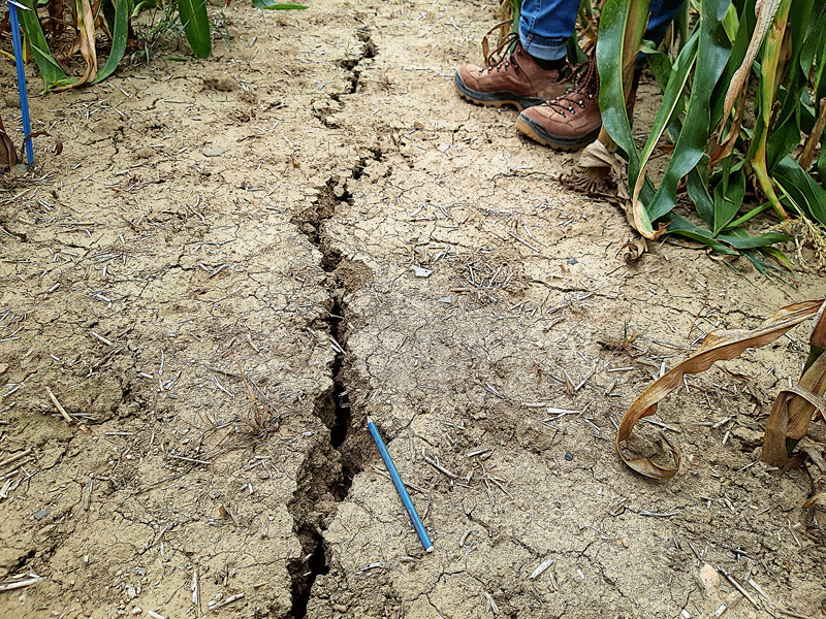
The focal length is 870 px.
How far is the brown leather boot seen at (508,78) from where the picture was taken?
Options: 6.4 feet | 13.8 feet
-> 6.4 feet
